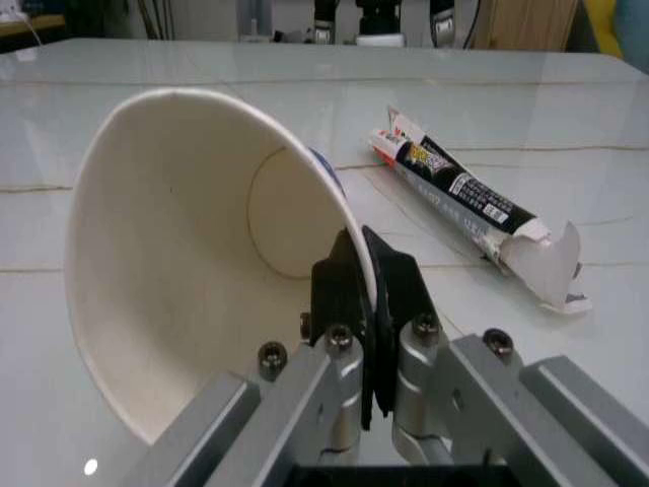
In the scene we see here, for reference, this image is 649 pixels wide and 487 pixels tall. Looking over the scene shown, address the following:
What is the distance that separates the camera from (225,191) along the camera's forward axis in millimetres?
157

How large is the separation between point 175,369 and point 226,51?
69.7cm

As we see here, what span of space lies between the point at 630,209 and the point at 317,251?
9.94 inches

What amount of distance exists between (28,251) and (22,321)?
6.6 cm

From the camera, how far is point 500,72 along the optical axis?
0.540 metres

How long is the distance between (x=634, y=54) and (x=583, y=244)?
6.360ft

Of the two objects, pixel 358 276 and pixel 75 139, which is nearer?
pixel 358 276

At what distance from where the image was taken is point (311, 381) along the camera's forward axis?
0.239ft

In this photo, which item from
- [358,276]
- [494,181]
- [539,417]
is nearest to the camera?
[539,417]

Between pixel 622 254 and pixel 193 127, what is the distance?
10.38 inches

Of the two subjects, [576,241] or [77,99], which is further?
[77,99]

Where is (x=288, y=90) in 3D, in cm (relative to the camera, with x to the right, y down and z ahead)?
(-5.2, -17.3, 48.9)

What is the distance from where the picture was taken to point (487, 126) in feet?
1.227

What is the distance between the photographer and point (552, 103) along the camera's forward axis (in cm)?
42.0

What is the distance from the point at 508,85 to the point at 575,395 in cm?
51.4

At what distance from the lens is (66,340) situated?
6.85 inches

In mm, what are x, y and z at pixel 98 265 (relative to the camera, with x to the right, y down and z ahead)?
(-88, 6, 127)

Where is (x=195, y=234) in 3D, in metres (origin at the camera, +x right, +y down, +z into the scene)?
(-0.062, -0.004, 0.158)

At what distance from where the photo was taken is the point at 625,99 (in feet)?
1.394

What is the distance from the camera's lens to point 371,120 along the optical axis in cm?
39.4

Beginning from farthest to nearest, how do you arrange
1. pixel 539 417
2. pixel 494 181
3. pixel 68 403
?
pixel 494 181 > pixel 68 403 > pixel 539 417

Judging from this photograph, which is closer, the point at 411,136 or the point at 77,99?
the point at 411,136

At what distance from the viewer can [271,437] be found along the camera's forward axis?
0.203ft
